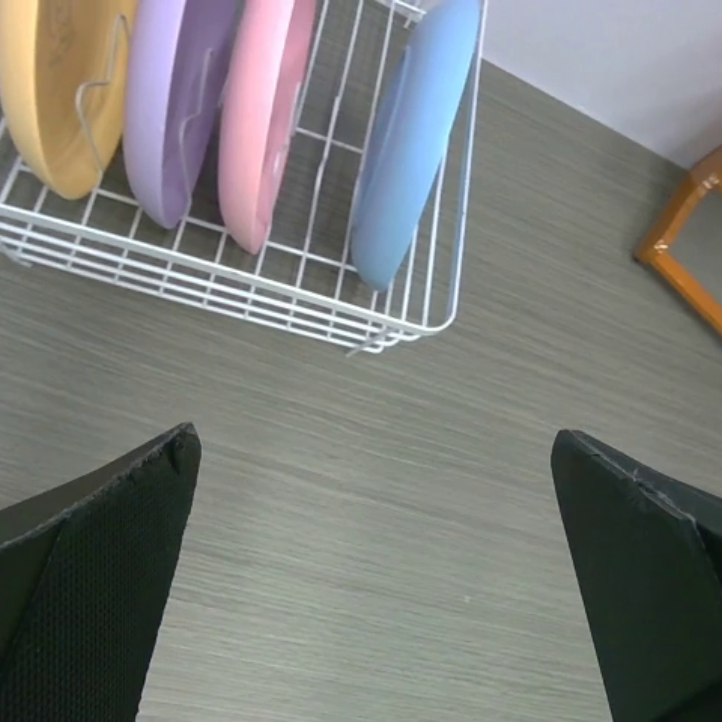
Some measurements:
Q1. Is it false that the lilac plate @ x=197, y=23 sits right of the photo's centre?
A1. yes

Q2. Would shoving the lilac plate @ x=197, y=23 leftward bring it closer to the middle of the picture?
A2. no

